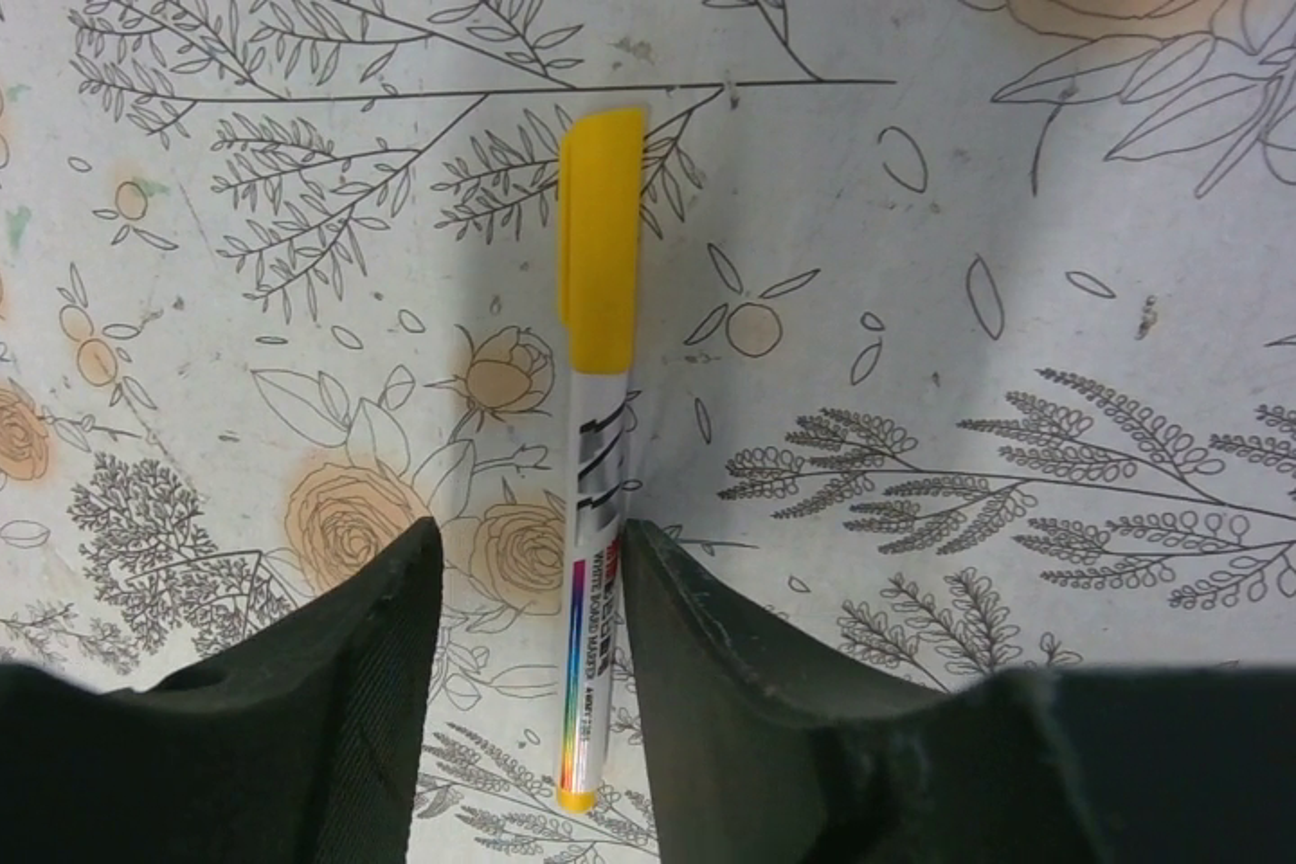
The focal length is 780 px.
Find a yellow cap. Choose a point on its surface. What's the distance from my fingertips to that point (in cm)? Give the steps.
Where the fingertips would meet: pixel (536, 536), depth ~ 14.9 cm
Yellow cap: pixel (603, 139), depth ~ 12.3 cm
Ahead = object depth - fingertip depth = 12.3 - 14.9 = -2.6 cm
Right of the fingertips ~ 1.1 cm
Down from the fingertips ~ -6.6 cm
Total distance = sqrt(ahead**2 + right**2 + down**2) = sqrt((-2.6)**2 + 1.1**2 + (-6.6)**2) = 7.2 cm
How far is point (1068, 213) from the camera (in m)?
0.111
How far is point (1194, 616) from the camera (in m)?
0.123
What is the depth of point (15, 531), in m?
0.216
